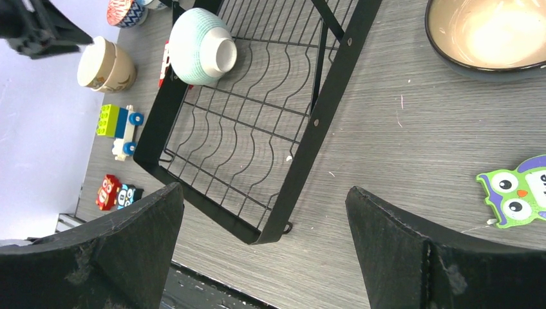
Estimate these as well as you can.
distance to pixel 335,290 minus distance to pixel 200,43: -6.6 cm
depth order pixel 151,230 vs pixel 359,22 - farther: pixel 359,22
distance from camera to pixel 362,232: 12.5 cm
